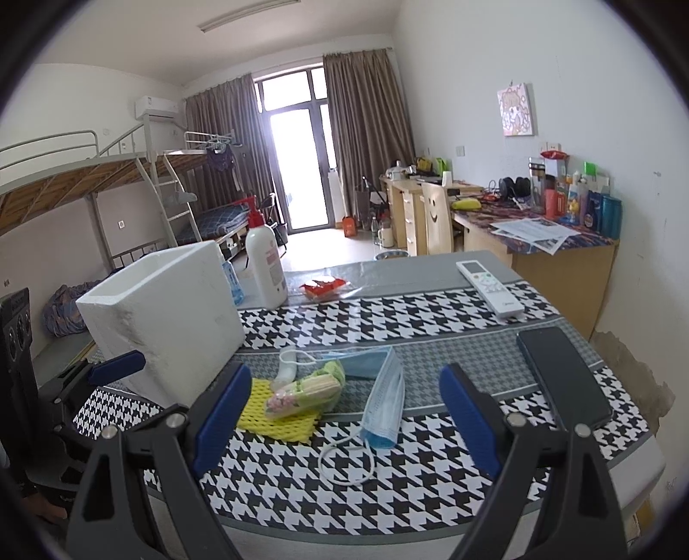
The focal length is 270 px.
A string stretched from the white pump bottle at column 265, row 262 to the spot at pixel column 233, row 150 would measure 354 centimeters.
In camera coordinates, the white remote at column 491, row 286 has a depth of 38 centimeters.
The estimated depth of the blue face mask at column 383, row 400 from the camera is 23 centimeters.
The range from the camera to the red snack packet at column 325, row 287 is 46 centimeters.
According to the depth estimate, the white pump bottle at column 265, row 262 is 43 centimeters from the camera.
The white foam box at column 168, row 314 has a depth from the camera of 25 centimeters.
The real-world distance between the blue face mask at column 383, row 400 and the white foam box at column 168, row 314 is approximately 24 centimeters.
